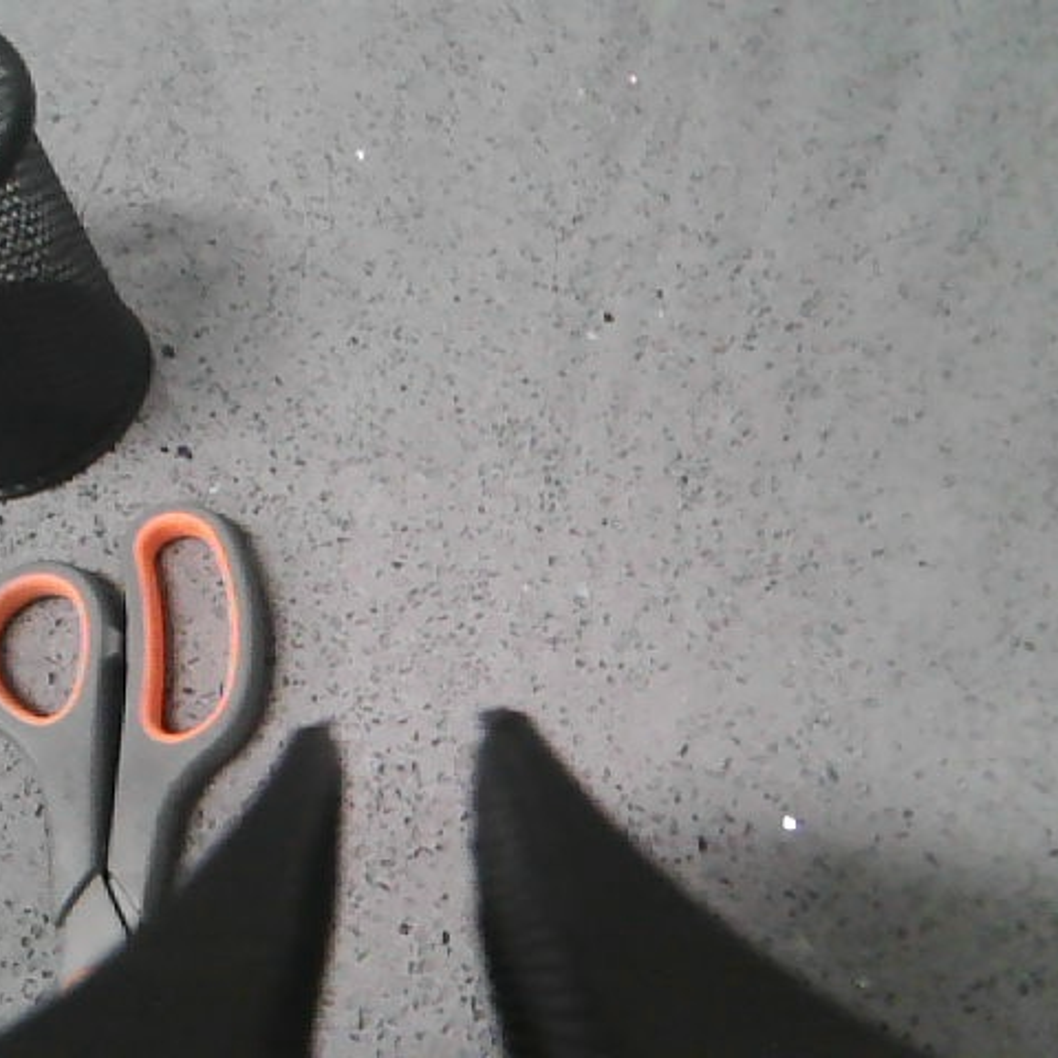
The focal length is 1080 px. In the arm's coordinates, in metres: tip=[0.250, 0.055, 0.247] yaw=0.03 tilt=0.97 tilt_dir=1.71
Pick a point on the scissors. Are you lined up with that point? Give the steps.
Scissors: pixel (124, 686)
Going straight down, the gripper lands at: (530, 1014)
Error right in the picture ≈ -0.094 m
Error up in the picture ≈ 0.079 m
Picture right, in the arm's axes = (cos(yaw), sin(yaw)) = (cos(0.03), sin(0.03)) = (1.000, 0.030)
Picture up, in the arm's axes = (-sin(yaw), cos(yaw)) = (-0.030, 1.000)
Move = error right × picture right + error up × picture up = -0.094 × (1.000, 0.030) + 0.079 × (-0.030, 1.000) = (-0.096, 0.076) m
Target = tip + move = (0.250, 0.055) + (-0.096, 0.076) = (0.154, 0.131) m
Length of the move = √((-0.096)² + 0.076²) = 0.122 m
Lined up (within 0.02 m)? 0.122 ≥ 0.02, so no
